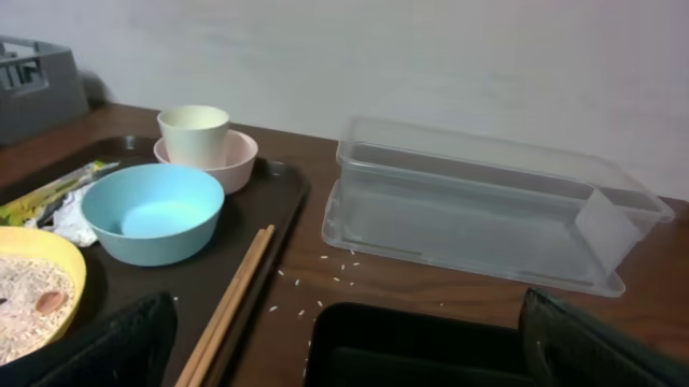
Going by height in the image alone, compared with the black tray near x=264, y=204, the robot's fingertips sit lower.
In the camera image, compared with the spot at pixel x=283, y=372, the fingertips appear higher.
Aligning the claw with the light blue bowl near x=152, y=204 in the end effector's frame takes 198mm left and 91mm down.
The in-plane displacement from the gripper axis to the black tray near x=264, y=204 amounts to 94mm left and 116mm down.
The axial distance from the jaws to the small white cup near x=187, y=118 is 333mm.
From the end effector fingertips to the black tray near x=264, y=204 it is 335mm.
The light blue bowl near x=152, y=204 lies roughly 331mm from the fingertips.
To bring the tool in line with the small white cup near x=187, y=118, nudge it left.
